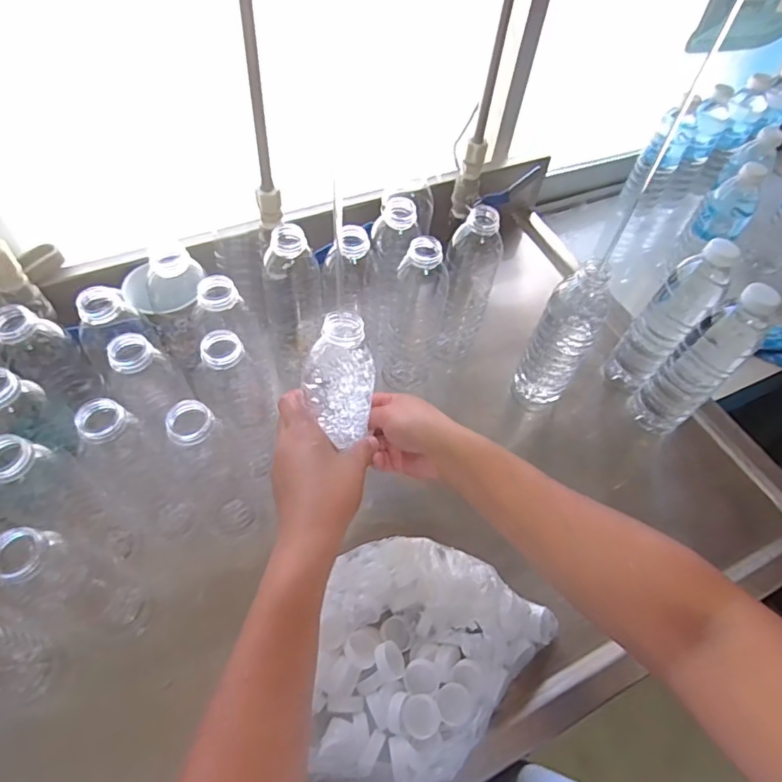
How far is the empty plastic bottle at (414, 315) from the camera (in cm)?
59.8
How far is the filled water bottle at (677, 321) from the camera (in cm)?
60.5
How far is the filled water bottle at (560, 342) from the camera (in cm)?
58.5
